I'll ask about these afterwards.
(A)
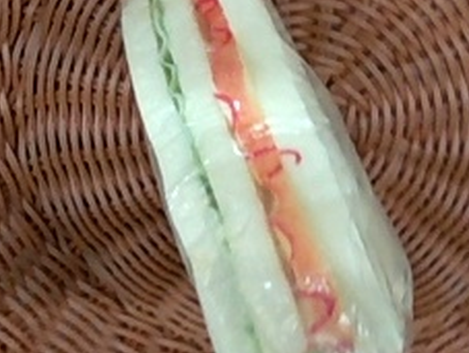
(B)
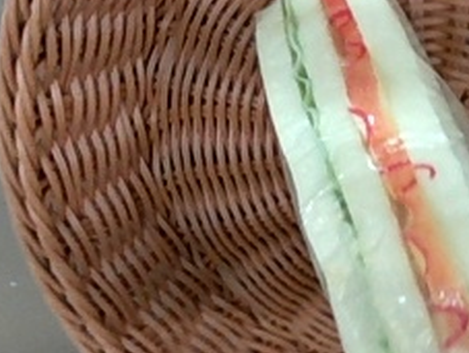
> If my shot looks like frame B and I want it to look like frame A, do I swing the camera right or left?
right
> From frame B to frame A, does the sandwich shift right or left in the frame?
left
